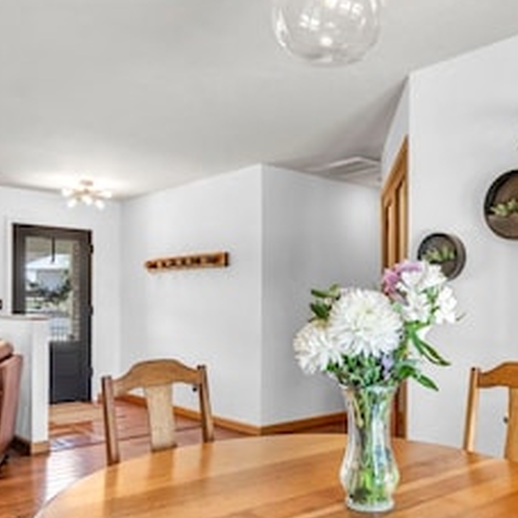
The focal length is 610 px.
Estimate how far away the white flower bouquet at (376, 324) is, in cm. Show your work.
Edges: (305, 322), (455, 322)
True span ≈ 29.7 cm
Span in the image = 455 - 305 = 150 px
Depth = focal length · true span / span in the image = 610 · 29.7 / 150 = 120.8 cm
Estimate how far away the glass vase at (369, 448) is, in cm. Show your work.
Edges: (370, 385), (369, 514)
True span ≈ 26.5 cm
Span in the image = √((370 - 369)² + (514 - 385)²) = 129 px
Depth = focal length · true span / span in the image = 610 · 26.5 / 129 = 125.3 cm
